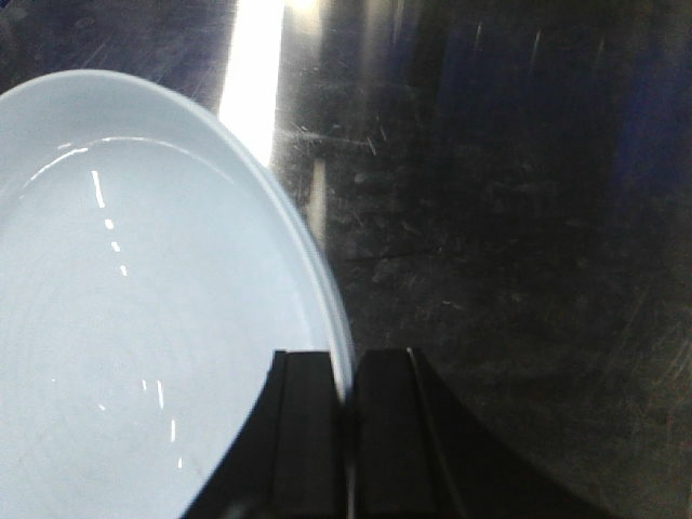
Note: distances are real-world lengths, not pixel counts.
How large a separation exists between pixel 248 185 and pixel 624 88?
0.28 m

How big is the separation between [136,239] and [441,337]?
16.3cm

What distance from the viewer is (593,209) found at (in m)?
0.29

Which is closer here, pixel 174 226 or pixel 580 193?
pixel 174 226

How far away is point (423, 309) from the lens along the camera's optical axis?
0.901 feet

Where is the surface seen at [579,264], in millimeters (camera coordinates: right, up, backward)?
(119, -11, -273)

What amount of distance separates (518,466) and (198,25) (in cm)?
42.7

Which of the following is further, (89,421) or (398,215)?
(398,215)

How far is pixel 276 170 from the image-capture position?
33.6 cm

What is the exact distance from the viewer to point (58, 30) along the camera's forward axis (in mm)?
453

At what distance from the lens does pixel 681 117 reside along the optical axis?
308 millimetres

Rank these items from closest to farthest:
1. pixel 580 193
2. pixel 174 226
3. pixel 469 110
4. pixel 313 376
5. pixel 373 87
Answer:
pixel 313 376, pixel 174 226, pixel 580 193, pixel 469 110, pixel 373 87

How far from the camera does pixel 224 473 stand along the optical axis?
0.249 feet

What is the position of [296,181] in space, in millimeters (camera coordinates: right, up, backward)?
(-30, 38, -330)

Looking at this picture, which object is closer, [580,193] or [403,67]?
[580,193]

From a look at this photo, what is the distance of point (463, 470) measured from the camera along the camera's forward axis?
0.07 metres

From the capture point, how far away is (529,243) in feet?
0.93

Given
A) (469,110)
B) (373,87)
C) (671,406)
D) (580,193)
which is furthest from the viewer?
(373,87)

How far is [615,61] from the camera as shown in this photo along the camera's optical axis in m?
0.34

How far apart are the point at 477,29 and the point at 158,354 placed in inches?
12.54

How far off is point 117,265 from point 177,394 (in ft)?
0.13

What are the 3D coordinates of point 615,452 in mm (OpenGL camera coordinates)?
(115, -90, -230)

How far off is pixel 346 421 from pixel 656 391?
0.20m
